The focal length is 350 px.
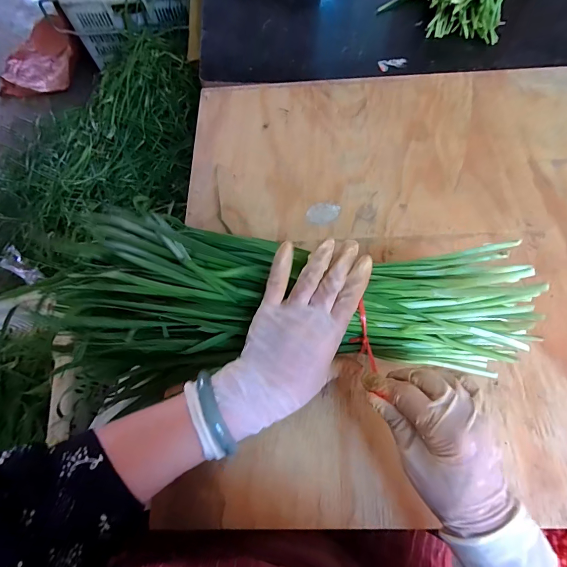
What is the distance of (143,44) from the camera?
99.4cm

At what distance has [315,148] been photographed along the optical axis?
511mm

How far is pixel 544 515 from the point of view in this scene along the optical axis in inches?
12.58

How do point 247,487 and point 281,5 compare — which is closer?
point 247,487

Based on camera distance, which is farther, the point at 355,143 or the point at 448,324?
the point at 355,143

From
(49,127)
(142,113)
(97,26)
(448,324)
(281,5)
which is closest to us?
(448,324)

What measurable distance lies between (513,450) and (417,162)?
365 millimetres

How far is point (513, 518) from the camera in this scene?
8.83 inches

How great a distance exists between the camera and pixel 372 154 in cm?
50.0

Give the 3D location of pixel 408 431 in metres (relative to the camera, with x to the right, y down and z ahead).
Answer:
(0.088, 0.104, 0.246)

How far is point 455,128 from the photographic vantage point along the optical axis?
51.3 centimetres

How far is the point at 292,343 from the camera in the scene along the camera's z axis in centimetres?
27.7

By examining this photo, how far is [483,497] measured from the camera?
0.219 meters

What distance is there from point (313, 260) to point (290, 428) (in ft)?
0.592

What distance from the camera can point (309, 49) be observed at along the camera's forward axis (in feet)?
2.095

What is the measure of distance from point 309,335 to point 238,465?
0.549ft

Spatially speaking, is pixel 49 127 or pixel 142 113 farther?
pixel 49 127

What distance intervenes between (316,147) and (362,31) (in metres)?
0.326

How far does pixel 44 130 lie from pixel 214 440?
1.508m

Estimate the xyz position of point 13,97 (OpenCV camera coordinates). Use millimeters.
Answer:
(-1079, -745, 1401)

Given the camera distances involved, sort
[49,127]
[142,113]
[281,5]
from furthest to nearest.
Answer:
1. [49,127]
2. [142,113]
3. [281,5]

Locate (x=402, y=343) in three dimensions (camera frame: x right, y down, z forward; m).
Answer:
(0.105, 0.053, 0.311)

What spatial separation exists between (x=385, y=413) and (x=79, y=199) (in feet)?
3.498
